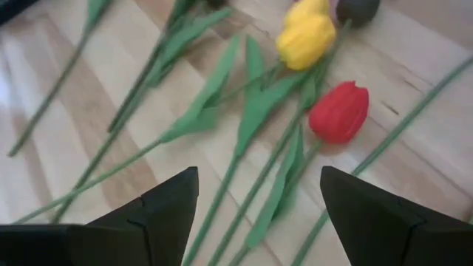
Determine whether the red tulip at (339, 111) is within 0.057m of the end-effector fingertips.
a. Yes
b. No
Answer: b.
